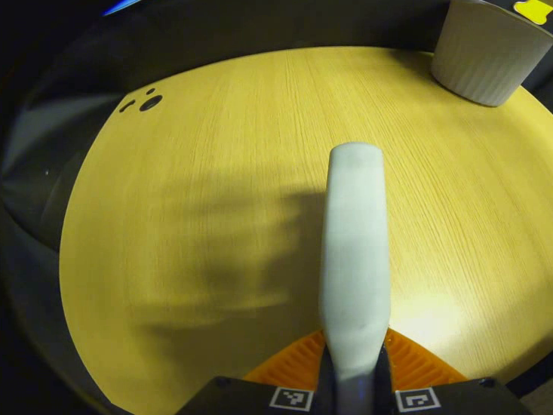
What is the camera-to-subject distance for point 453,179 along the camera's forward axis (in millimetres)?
209

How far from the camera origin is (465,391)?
0.134 feet

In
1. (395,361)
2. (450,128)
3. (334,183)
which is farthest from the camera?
(450,128)

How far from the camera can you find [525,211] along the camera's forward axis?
17.4 centimetres

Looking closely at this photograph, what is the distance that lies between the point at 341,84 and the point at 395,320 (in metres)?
0.346

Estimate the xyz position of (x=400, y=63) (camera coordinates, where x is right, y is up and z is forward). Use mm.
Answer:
(199, 313, 332)

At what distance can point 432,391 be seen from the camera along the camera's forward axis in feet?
0.160

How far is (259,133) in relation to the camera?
0.274 m

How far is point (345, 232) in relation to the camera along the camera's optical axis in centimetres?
10.9

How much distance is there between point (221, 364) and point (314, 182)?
0.213m

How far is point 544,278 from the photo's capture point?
13.0 centimetres

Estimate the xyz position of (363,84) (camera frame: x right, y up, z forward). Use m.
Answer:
(0.112, 0.211, 0.301)

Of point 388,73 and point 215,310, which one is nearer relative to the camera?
point 215,310

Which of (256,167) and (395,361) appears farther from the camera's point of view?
(256,167)

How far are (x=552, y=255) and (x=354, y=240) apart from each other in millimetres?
292

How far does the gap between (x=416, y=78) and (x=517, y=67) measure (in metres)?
0.179

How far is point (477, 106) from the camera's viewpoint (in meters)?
0.262
